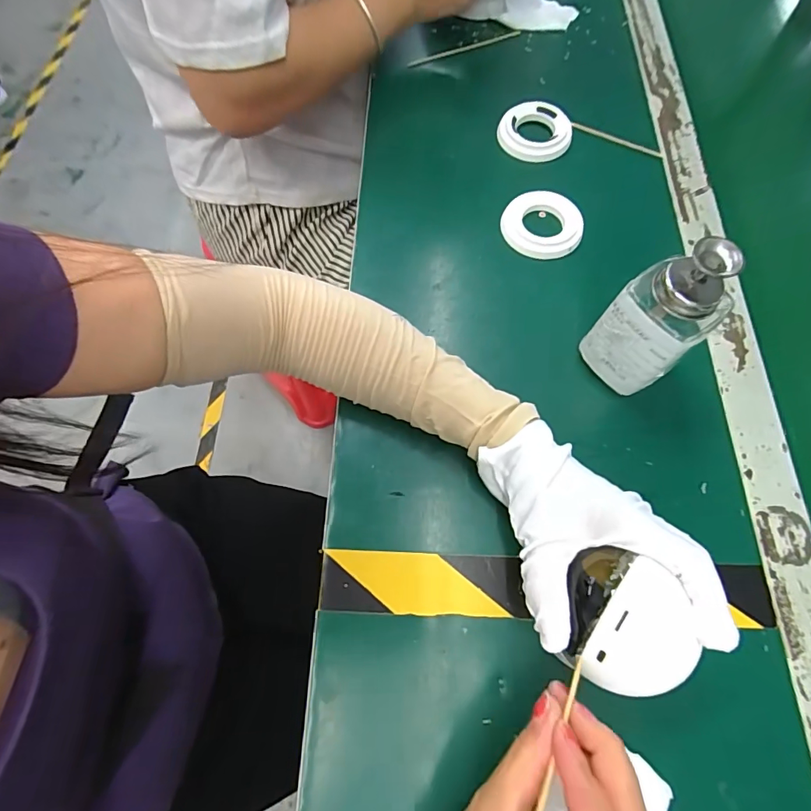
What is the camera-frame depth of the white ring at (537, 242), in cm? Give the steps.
Edge pixels: (499, 225), (584, 225)
Physical size across the line of sight ≈ 7.6 cm
Size in pixels = 584 − 499 = 85 px
Focal length ≈ 450 px
Depth = focal length × physical size ÷ size in pixels = 450 × 7.6 ÷ 85 = 40.2 cm
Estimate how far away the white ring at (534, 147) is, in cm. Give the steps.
Edge pixels: (496, 132), (572, 132)
Physical size across the line of sight ≈ 7.7 cm
Size in pixels = 572 − 496 = 76 px
Depth = focal length × physical size ÷ size in pixels = 450 × 7.7 ÷ 76 = 45.6 cm
